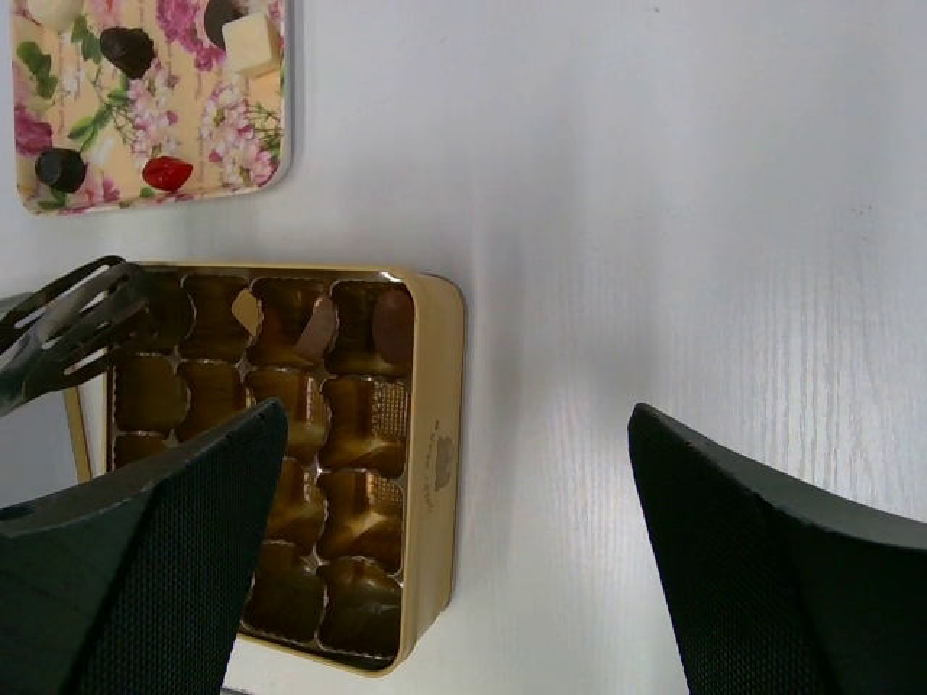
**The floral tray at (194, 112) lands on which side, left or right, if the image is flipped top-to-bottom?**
Left

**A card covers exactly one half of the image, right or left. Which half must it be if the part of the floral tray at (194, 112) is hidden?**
Left

